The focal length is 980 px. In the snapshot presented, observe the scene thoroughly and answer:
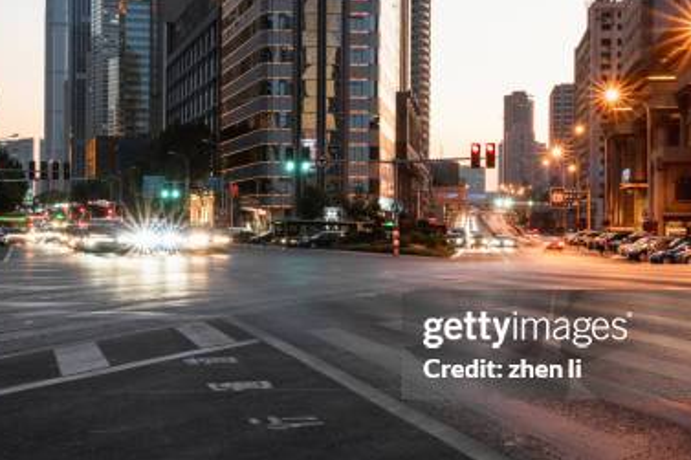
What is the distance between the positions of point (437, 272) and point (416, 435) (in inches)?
1085

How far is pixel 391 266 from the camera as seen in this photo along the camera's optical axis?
40.1 metres

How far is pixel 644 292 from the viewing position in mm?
24142

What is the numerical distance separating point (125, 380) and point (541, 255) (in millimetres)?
53491

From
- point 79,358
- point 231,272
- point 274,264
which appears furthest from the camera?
point 274,264

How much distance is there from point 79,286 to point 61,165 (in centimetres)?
5313

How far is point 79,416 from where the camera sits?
28.3ft

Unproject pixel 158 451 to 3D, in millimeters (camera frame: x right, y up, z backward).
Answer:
(-1407, -1668, -7320)

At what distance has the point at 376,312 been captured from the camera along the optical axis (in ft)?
61.9

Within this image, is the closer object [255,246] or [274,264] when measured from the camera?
[274,264]

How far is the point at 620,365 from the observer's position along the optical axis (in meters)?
12.0

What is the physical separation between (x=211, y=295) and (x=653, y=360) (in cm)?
1250

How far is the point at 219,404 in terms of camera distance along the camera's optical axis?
9308mm

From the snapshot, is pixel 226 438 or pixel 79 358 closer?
pixel 226 438

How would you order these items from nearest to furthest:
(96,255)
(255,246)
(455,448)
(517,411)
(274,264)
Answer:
(455,448)
(517,411)
(274,264)
(96,255)
(255,246)

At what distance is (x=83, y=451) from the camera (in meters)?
7.30

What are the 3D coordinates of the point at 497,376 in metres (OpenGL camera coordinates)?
(1.71, -1.65, -11.12)

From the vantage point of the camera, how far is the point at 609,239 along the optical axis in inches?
2918

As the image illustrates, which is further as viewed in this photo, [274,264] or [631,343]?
[274,264]

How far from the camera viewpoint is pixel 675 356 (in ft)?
41.8

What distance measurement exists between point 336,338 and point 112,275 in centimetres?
1819

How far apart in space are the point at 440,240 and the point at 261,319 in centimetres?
5324

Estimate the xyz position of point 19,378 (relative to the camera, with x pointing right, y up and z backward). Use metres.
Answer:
(-3.66, -1.67, -10.84)
